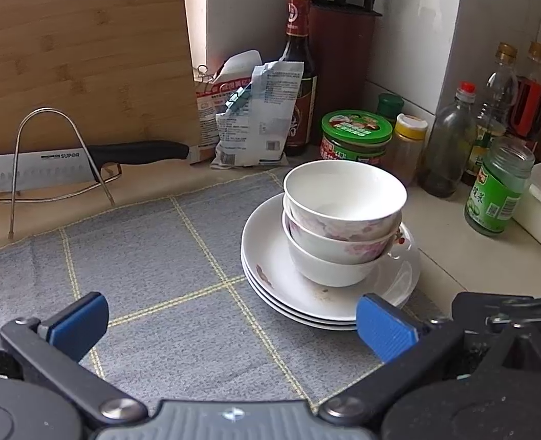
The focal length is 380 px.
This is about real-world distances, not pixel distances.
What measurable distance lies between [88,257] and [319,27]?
43.1 centimetres

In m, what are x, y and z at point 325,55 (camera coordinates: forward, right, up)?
(0.523, 0.085, 0.241)

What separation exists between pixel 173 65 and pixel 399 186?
309 mm

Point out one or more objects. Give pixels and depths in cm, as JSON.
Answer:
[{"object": "nested bowls", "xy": [342, 221], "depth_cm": 28.8}, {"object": "grey cloth", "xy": [145, 266], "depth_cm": 38.7}]

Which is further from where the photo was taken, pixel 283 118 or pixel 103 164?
pixel 283 118

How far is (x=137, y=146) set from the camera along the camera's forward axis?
1.414ft

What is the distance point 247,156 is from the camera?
0.531m

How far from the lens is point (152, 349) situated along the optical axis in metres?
0.313

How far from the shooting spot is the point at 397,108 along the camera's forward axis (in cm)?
53.4

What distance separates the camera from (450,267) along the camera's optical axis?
0.426 m

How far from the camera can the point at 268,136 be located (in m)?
0.523

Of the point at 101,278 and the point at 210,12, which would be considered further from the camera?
the point at 210,12

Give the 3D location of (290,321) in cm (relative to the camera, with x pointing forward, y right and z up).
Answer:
(35.2, 2.0, -9.6)

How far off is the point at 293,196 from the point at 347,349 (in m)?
0.148

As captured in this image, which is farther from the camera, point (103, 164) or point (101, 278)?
point (103, 164)

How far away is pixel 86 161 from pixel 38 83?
111 millimetres

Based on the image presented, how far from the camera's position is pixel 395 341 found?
11.3 cm

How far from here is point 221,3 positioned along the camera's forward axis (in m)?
0.493
